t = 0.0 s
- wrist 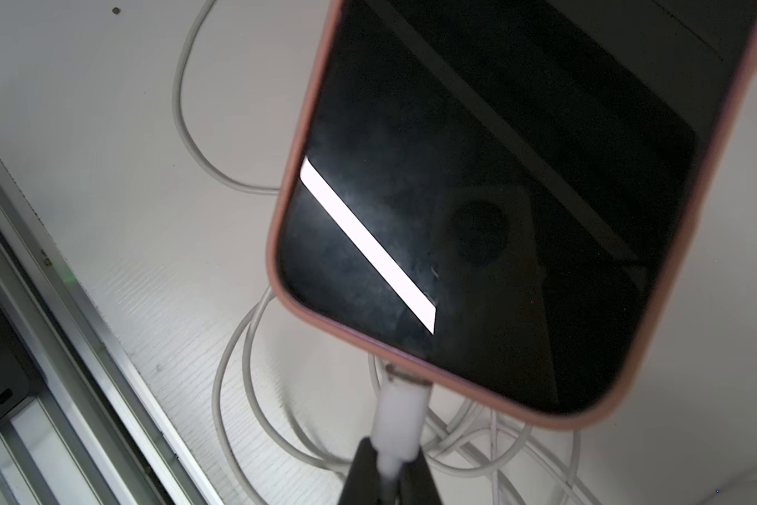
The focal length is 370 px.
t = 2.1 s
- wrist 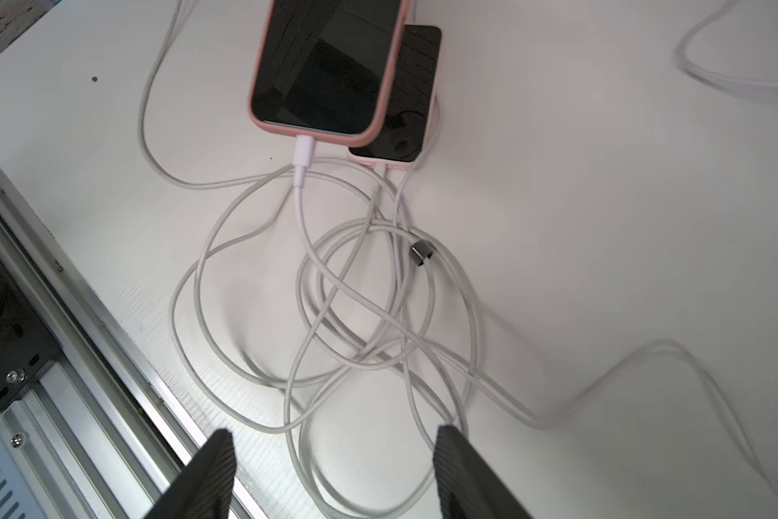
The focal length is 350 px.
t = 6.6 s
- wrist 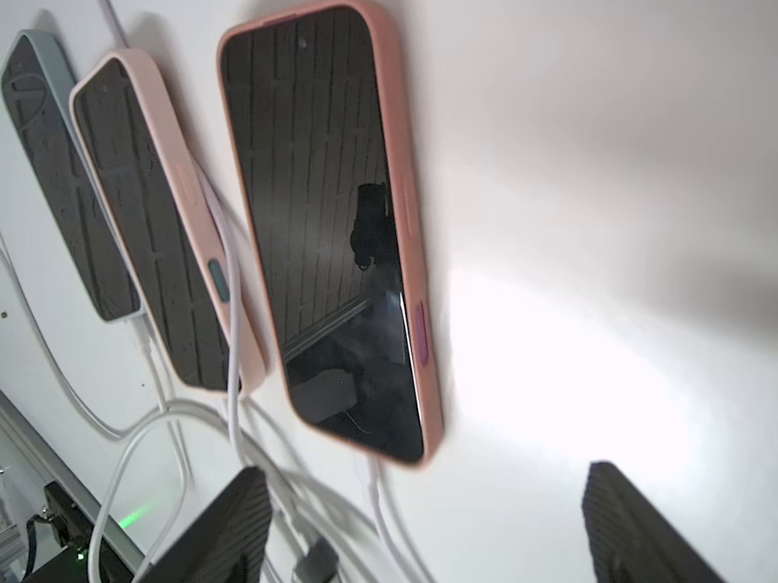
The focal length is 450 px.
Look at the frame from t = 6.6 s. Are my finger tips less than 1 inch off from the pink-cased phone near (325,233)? no
